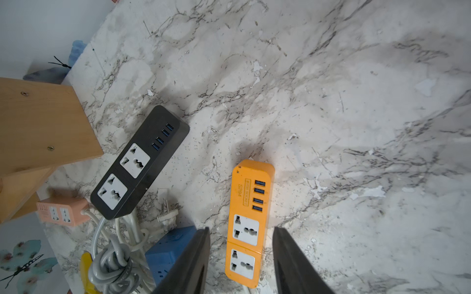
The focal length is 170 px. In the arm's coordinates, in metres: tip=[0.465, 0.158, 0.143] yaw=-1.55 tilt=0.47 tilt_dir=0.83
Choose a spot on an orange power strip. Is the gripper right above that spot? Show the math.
Orange power strip: at (252, 174)
Where the gripper would land: (268, 179)
Offset right in the image ≈ -0.019 m
Offset up in the image ≈ 0.003 m
Image right, in the arm's axes = (cos(yaw), sin(yaw)) = (cos(-1.55), sin(-1.55)) = (0.021, -1.000)
Image up, in the arm's axes = (-sin(yaw), cos(yaw)) = (1.000, 0.021)
Move = offset right * image right + offset up * image up = -0.019 * (0.021, -1.000) + 0.003 * (1.000, 0.021) = (0.003, 0.019) m
Goal = tip + move = (0.465, 0.158) + (0.003, 0.019) = (0.468, 0.177) m
Distance to move = sqrt(0.003^2 + 0.019^2) = 0.019 m
Lined up (within 0.02 m)? 0.019 < 0.02, so yes
